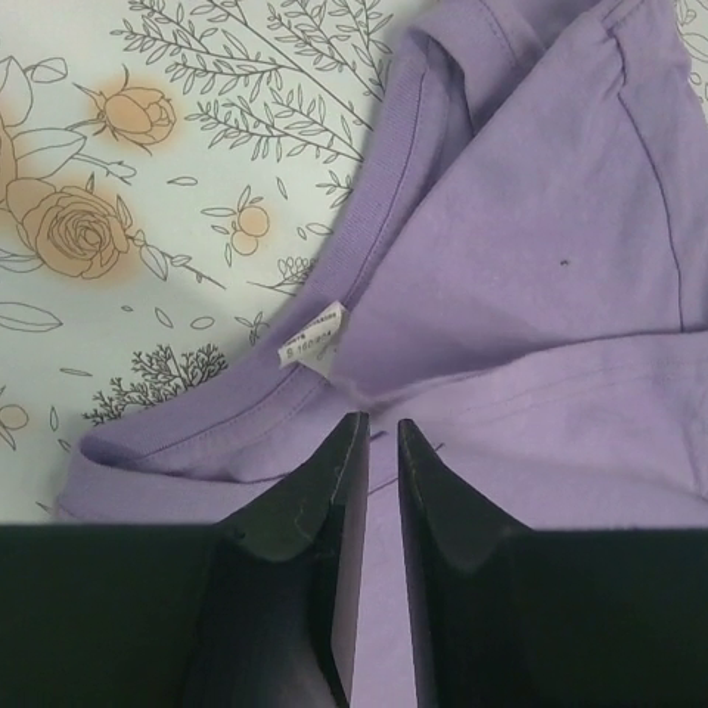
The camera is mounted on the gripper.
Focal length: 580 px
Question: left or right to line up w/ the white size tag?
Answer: I'd say left.

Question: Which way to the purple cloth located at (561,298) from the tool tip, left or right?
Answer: Right, that's it.

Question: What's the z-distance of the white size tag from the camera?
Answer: Looks like 19.4 centimeters.

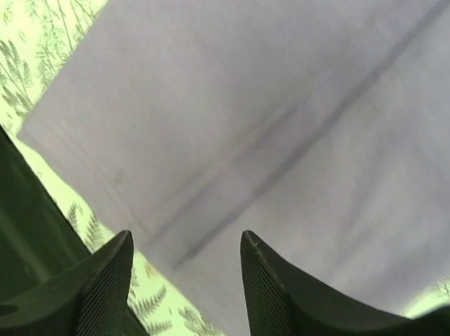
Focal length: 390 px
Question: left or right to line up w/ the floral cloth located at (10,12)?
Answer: I'd say left.

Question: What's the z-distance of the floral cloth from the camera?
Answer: Looks like 26.0 centimeters.

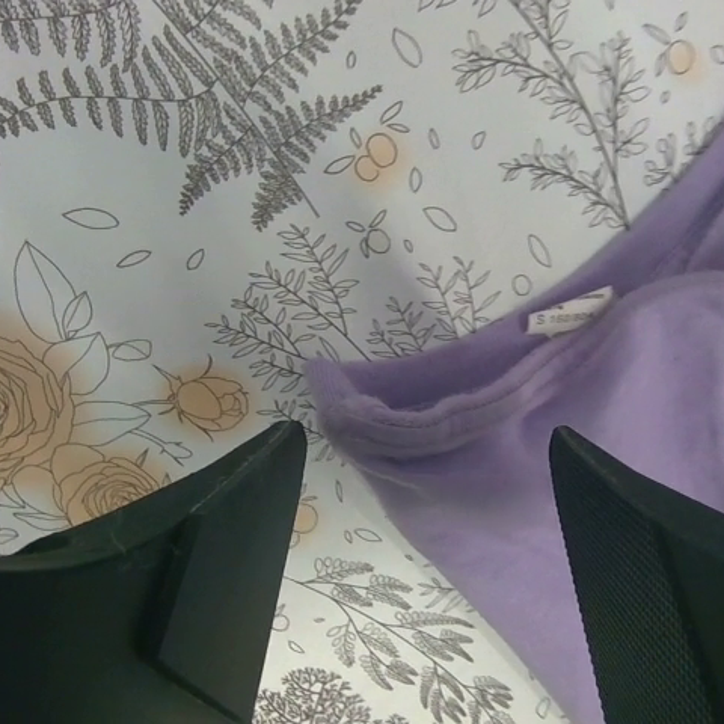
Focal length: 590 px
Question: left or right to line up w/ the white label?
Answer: I'd say right.

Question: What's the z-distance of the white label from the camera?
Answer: Looks like 18.0 centimeters.

